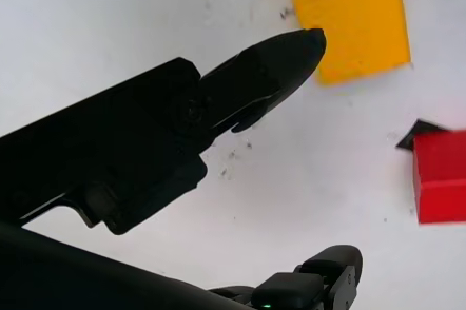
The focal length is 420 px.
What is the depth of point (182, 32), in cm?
26.1
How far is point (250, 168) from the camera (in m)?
0.349
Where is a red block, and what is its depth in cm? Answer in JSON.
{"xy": [459, 172], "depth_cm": 26.1}
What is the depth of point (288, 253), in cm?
44.4
